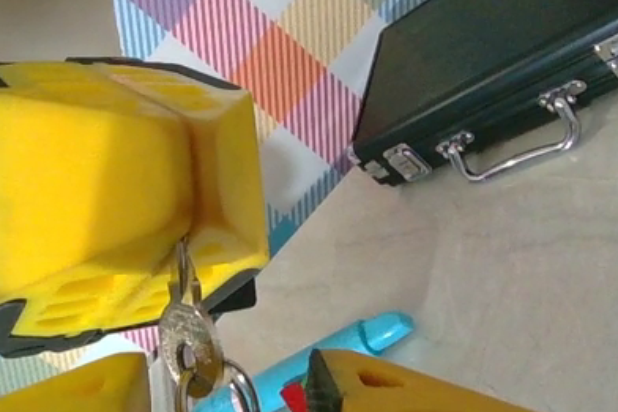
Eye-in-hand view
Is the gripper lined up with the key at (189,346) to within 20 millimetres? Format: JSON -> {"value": true}
